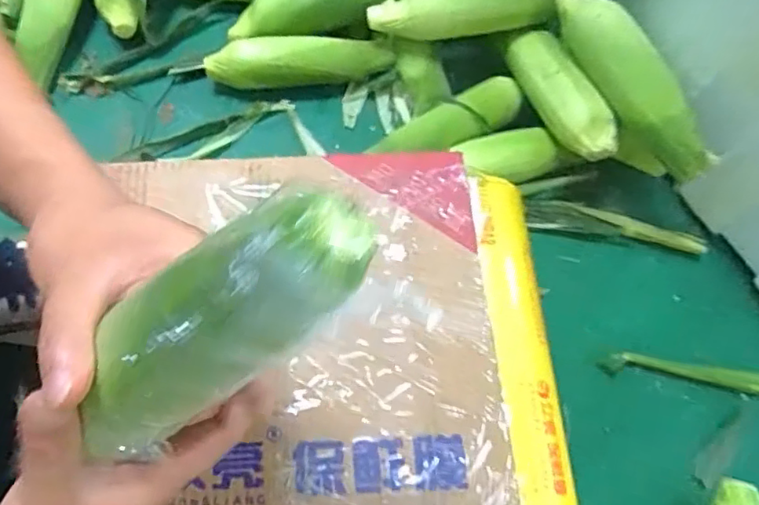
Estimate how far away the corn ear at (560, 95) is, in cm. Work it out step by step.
Opposite edges: (522, 31), (606, 158)
True size ≈ 16.1 cm
Size in the image = √((606 - 522)² + (158 - 31)²) = 152 px
Focal length ≈ 570 px
Distance = focal length · true size / size in the image = 570 · 16.1 / 152 = 60.4 cm
